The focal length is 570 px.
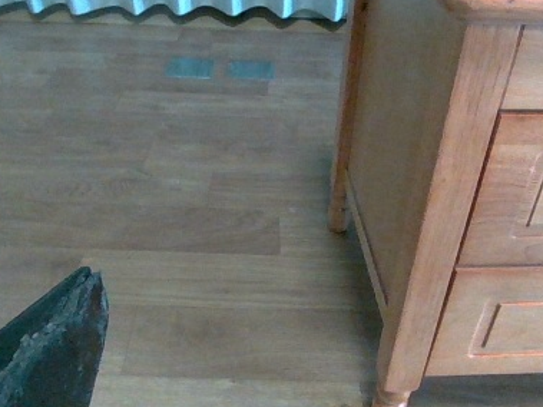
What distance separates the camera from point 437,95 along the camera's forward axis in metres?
0.416

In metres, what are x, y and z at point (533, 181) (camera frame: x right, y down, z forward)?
(0.208, -0.018, 0.449)

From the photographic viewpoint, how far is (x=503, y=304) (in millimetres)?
534

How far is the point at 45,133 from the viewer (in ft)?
4.261

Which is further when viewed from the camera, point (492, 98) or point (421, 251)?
point (421, 251)

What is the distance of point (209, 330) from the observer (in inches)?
32.09

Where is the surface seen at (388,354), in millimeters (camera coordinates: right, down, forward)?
(118, 151, 580)

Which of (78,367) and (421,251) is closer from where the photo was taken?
(78,367)

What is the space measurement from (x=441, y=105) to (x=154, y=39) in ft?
5.217

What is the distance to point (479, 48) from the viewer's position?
372mm

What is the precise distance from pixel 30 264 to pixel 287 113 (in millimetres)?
711

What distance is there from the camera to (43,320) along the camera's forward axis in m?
0.082

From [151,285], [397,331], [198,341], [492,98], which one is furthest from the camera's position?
[151,285]

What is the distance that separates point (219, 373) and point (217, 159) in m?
0.558

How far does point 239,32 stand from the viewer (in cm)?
191.1

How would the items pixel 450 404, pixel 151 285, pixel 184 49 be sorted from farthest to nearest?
pixel 184 49 > pixel 151 285 > pixel 450 404

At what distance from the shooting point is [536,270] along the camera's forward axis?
0.509m

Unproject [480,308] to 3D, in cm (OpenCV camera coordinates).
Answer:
(19.5, 9.8, 53.6)

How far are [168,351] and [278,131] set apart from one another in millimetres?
673

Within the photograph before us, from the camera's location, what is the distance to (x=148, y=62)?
5.507 feet

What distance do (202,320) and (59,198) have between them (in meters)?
0.428

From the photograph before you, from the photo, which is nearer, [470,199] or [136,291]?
[470,199]

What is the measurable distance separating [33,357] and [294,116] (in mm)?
1338
